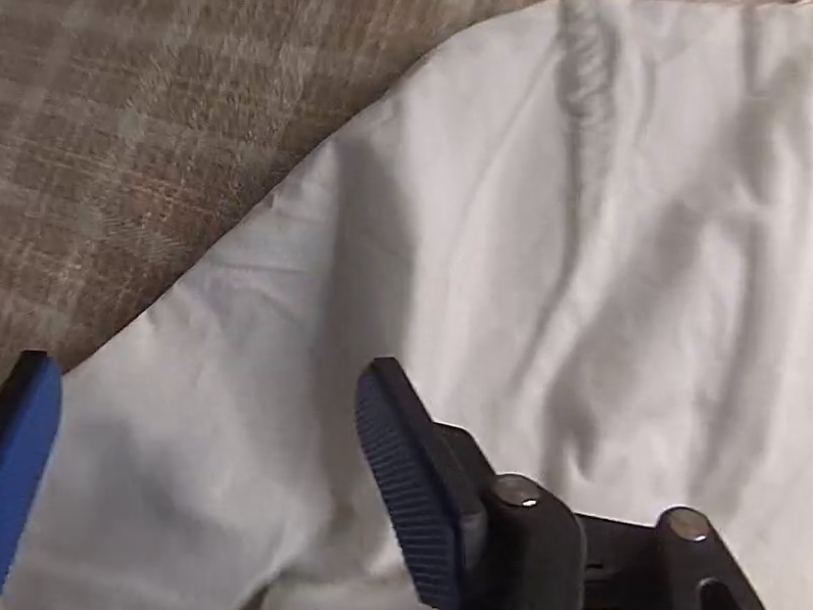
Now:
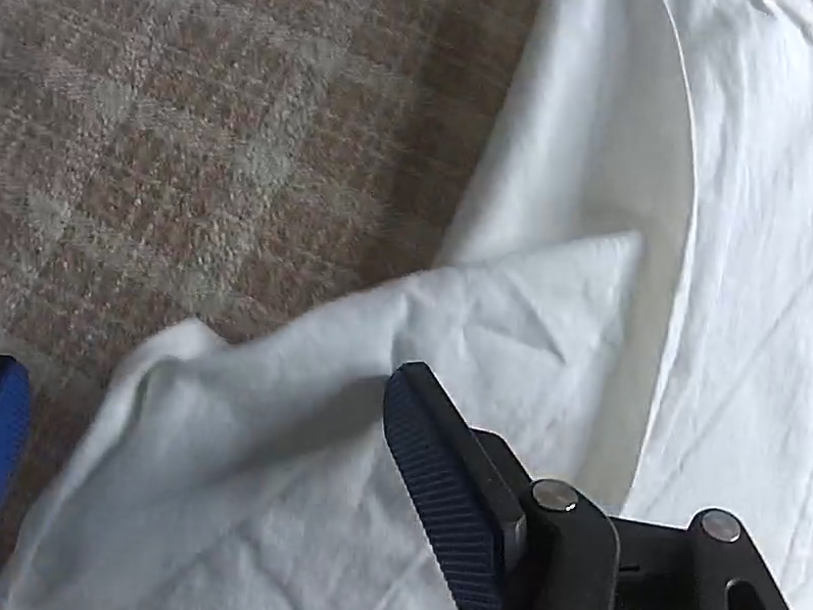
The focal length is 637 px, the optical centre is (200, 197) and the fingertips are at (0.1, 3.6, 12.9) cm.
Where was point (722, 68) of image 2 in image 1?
[793, 130]
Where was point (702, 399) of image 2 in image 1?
[781, 468]
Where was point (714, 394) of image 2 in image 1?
[793, 461]
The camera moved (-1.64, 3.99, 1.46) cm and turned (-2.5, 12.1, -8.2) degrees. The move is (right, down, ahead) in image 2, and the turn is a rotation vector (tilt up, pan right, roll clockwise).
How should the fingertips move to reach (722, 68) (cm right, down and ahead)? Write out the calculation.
Match in image 1: (793, 130)
Lens distortion: too large to triangulate
Depth ≈ 16.7 cm
Right of the camera ≈ 18.8 cm
Down from the camera ≈ -4.6 cm
Offset = (right, down, depth) − fingertips = (18.8, -4.6, 16.7) − (0.1, 3.6, 12.9) = (18.7, -8.2, 3.8) cm
Between the fingers? no
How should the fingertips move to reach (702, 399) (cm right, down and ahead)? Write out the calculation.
Match in image 1: (781, 468)
Lens distortion: too large to triangulate
Depth ≈ 14.0 cm
Right of the camera ≈ 15.2 cm
Down from the camera ≈ 6.1 cm
Offset = (right, down, depth) − fingertips = (15.2, 6.1, 14.0) − (0.1, 3.6, 12.9) = (15.1, 2.5, 1.1) cm
Between the fingers? no
